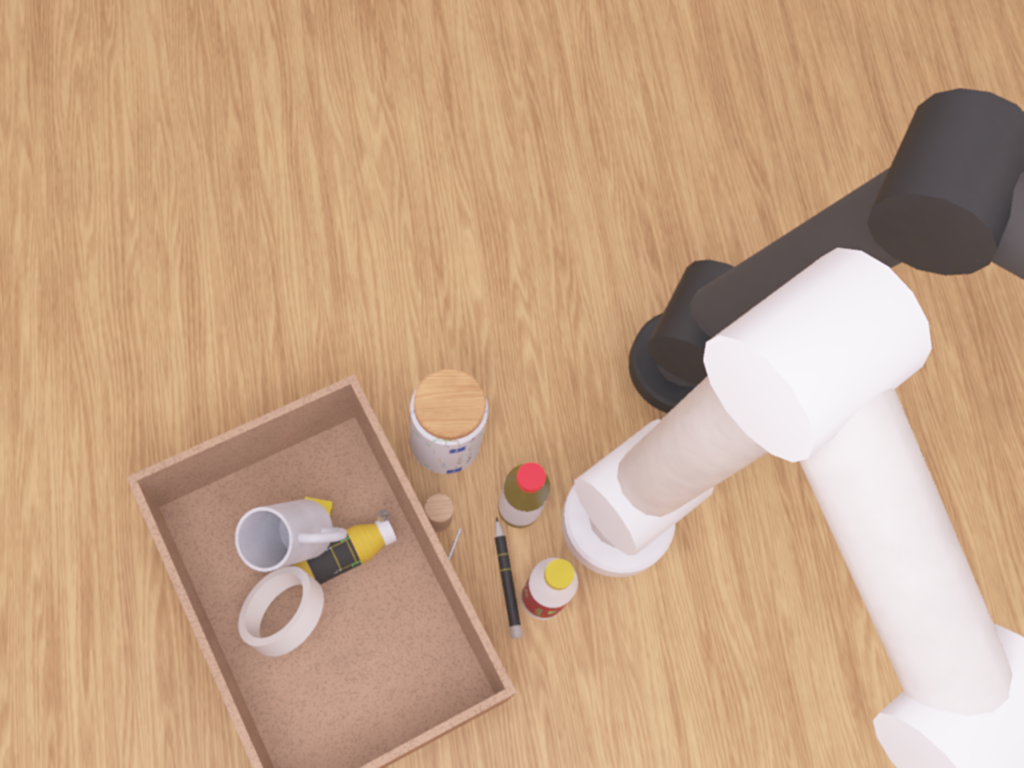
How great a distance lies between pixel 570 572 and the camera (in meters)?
1.17

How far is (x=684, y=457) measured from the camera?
94.2cm

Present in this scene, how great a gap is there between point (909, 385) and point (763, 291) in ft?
1.41

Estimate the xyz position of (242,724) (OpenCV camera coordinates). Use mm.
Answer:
(-264, 333, 1117)

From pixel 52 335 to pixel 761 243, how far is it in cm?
88.9

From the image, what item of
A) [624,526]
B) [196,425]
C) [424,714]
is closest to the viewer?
[624,526]

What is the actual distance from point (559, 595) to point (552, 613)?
78mm

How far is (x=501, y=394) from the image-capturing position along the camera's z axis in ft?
4.54

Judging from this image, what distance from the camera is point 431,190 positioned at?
147.0cm

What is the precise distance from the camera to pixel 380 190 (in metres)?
1.46

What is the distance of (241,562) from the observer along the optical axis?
4.219 feet

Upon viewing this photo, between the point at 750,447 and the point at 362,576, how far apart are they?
0.59 metres

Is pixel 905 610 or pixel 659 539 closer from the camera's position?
pixel 905 610

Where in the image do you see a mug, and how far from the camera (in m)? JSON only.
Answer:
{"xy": [272, 538], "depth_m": 1.239}

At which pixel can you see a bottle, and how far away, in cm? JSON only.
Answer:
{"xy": [349, 551], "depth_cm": 125.9}

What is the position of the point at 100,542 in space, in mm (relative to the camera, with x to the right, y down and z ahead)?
(-462, 178, 1283)

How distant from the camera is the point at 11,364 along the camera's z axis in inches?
52.88

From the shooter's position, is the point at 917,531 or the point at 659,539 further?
the point at 659,539

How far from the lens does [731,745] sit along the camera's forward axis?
1269 mm
